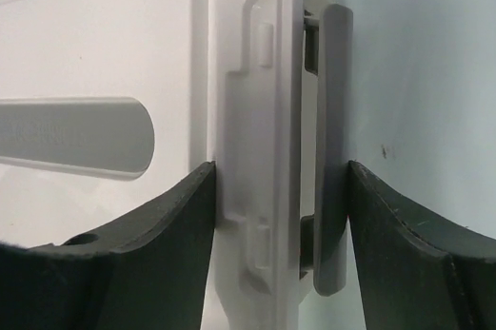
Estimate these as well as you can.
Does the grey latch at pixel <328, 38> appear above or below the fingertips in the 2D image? above
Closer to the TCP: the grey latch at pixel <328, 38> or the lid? grey latch
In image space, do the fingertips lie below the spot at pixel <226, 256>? no
